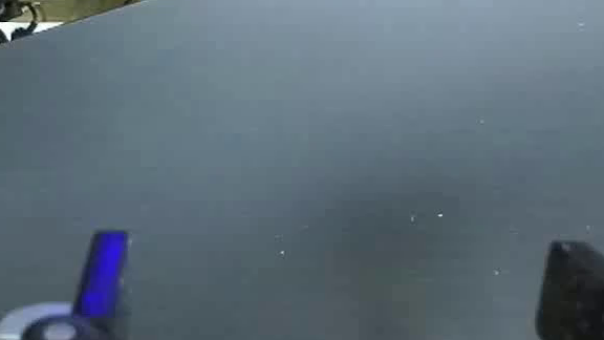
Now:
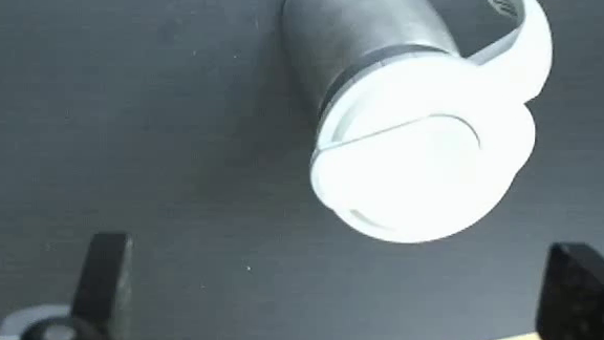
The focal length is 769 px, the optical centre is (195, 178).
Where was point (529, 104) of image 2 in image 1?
out of view
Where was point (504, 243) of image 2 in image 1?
out of view
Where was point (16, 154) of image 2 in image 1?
out of view
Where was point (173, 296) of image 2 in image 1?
out of view
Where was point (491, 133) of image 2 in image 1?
out of view
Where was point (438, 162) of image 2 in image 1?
out of view
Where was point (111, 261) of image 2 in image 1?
on the gripper
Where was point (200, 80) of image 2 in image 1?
out of view
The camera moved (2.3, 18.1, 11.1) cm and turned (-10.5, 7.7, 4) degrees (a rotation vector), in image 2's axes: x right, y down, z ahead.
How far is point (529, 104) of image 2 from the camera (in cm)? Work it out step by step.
Same point in image 1: out of view, so can't triangulate
Depth ≈ 57.0 cm
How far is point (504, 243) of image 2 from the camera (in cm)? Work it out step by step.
Same point in image 1: out of view, so can't triangulate
Depth ≈ 62.6 cm
